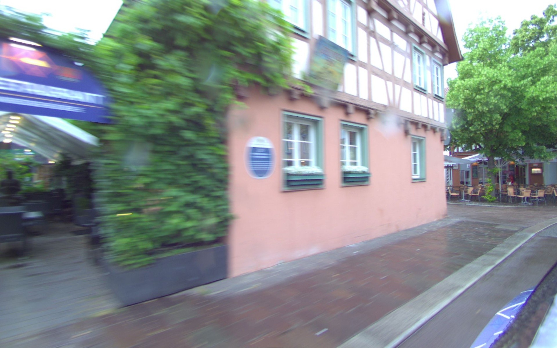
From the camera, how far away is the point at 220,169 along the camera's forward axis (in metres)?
4.00

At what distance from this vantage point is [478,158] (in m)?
20.4

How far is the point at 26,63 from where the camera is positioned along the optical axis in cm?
271

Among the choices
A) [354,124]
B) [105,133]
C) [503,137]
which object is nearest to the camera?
[105,133]

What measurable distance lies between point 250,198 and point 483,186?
21.8 m

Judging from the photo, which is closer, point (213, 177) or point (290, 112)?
point (213, 177)

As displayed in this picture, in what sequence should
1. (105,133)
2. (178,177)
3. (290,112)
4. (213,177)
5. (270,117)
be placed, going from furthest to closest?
(290,112), (270,117), (213,177), (178,177), (105,133)

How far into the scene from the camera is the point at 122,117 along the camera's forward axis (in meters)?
3.33

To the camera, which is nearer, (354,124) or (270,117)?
(270,117)

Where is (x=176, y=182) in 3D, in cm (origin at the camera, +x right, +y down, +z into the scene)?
(-129, 15, 377)

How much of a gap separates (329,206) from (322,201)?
0.24 meters

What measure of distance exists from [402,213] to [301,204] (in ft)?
12.8

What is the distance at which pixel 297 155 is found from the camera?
531cm

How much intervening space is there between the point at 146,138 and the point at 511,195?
73.4 feet

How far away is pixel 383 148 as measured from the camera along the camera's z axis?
23.1 ft

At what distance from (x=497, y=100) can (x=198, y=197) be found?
50.6 ft

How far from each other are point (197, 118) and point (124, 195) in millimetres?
1318

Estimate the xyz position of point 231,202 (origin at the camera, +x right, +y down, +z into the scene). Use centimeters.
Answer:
(-63, 45, 416)

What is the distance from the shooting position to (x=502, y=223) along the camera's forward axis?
332 inches

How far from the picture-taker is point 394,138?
7473 mm

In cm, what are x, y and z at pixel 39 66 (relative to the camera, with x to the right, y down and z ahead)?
(-227, -96, 277)

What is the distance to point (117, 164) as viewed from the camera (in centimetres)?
325

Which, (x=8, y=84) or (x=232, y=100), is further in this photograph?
(x=232, y=100)
